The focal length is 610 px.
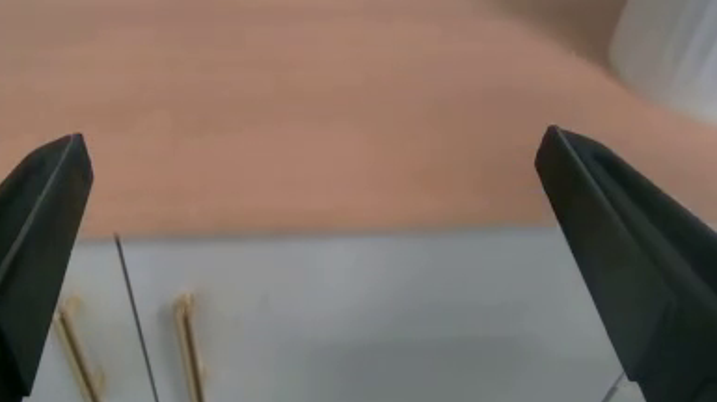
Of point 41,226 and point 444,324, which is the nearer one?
point 41,226

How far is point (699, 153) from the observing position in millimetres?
405

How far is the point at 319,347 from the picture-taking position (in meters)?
0.421

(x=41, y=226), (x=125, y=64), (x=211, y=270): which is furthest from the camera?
(x=125, y=64)

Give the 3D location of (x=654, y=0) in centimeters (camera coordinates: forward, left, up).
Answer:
(40.8, -18.5, 12.8)

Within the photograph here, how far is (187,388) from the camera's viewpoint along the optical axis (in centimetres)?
43.7

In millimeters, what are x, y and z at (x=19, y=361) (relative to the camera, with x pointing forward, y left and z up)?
(83, 49, -24)

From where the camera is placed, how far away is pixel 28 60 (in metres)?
0.420

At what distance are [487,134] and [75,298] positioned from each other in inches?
10.76

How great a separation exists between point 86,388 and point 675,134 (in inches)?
16.76

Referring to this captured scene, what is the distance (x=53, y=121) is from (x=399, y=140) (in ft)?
0.731

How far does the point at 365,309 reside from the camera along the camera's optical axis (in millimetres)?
394

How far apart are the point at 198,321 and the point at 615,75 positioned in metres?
0.345

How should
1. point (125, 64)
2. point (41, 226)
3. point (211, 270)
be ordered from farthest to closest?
point (125, 64) → point (211, 270) → point (41, 226)

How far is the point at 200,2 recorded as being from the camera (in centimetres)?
51.0

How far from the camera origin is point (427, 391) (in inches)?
19.42

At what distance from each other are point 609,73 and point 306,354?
300mm

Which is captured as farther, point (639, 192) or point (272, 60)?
point (272, 60)

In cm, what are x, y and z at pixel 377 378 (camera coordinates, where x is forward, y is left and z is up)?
(46.7, -1.2, -13.3)

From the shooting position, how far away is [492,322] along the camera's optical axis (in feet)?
1.404

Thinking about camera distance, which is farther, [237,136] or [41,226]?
[237,136]

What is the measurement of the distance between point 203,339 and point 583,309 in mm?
255

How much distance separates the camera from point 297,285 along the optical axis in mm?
364
